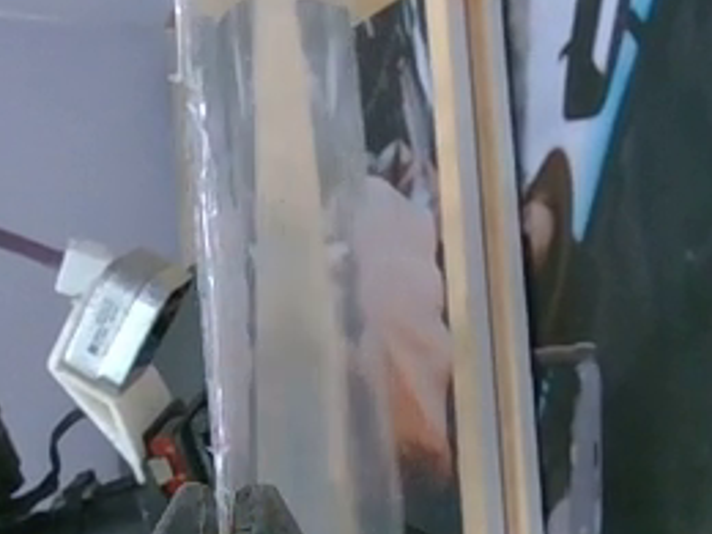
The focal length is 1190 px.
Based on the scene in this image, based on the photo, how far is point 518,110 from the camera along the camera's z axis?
443mm

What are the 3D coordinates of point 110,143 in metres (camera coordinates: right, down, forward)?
(-0.196, -0.097, 0.943)

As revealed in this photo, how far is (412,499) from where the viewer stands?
515 mm

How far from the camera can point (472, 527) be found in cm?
44.1

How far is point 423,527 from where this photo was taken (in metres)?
0.503

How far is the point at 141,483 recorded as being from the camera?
0.409m

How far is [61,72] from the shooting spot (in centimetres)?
94.2

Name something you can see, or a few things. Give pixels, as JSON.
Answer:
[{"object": "thin clear pane", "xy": [277, 258]}]

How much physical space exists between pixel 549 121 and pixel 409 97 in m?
0.116

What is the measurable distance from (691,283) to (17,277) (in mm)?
639

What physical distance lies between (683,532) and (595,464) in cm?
4.7

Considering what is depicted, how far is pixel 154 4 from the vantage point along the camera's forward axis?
93.7cm

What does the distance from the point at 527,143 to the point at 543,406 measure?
0.094m

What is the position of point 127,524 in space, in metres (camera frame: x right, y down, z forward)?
(-0.081, 0.090, 0.407)

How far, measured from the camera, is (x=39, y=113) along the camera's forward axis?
926mm
